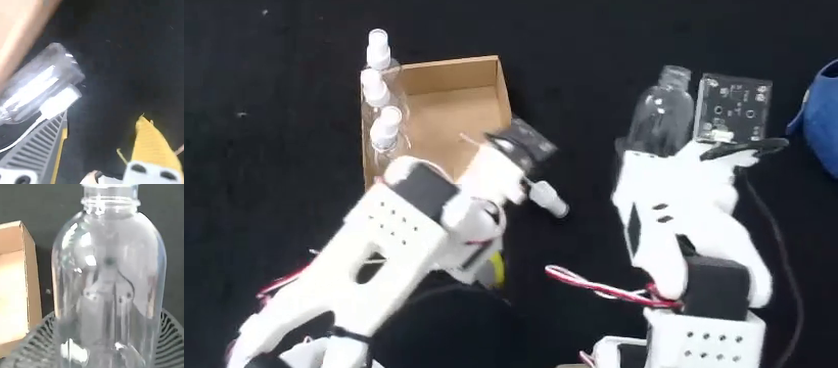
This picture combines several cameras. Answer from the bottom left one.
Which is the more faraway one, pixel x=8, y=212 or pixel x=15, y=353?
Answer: pixel x=8, y=212
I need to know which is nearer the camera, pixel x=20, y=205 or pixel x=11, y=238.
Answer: pixel x=11, y=238
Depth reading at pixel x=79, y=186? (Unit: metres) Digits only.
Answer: 0.388
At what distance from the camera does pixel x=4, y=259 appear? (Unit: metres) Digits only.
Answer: 0.353
